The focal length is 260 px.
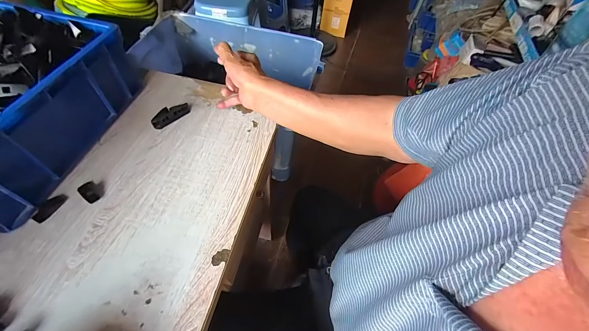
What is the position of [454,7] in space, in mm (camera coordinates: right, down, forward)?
(719, -711, 1184)

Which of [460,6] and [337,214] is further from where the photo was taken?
[460,6]

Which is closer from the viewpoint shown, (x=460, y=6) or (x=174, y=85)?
(x=174, y=85)

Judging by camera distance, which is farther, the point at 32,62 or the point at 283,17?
the point at 283,17

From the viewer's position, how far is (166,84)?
1.789 feet

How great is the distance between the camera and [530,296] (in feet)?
0.532

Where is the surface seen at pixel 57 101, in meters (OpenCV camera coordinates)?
(-0.343, -0.093, 0.381)

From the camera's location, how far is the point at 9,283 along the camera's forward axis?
12.95 inches

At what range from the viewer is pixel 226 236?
0.383m

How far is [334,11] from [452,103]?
2.067m

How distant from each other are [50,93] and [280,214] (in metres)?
0.909

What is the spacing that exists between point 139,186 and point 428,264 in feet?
1.351

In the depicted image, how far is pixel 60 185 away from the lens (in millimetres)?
405

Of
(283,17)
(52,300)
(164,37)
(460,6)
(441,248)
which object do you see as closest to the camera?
(441,248)

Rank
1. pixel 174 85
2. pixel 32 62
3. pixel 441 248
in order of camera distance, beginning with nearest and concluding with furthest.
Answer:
pixel 441 248
pixel 32 62
pixel 174 85

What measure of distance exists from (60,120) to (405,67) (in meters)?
1.944

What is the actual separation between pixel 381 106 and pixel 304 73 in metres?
0.568

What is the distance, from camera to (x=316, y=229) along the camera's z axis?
2.748ft

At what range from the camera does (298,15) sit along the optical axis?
205.4cm

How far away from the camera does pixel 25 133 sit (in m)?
0.346

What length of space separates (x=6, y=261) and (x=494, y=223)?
554mm

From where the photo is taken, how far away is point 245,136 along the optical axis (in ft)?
1.600

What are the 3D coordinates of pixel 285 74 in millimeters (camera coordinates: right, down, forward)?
(-30, -313, 908)
